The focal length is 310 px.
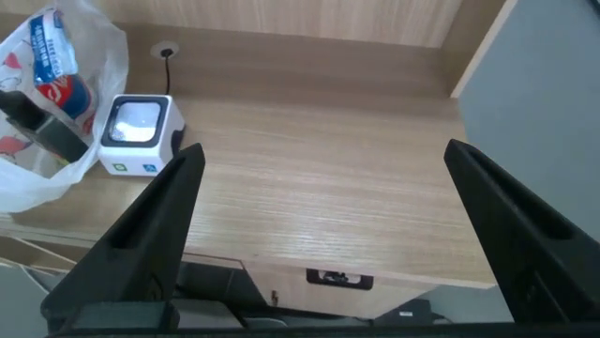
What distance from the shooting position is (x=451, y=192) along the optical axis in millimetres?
407

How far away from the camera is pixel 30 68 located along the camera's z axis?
1.308 ft

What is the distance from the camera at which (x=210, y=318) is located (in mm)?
846

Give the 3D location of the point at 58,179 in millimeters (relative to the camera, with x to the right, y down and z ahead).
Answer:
(-292, 17, 366)

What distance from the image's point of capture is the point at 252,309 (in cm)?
88.7

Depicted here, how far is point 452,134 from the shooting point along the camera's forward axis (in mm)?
461

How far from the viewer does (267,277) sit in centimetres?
52.0

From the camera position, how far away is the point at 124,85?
456 mm

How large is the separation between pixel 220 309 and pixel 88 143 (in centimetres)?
63.9

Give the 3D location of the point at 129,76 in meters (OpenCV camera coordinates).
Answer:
(-0.287, -0.151, 0.514)

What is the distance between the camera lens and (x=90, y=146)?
0.385 metres

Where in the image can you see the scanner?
[140, 134]
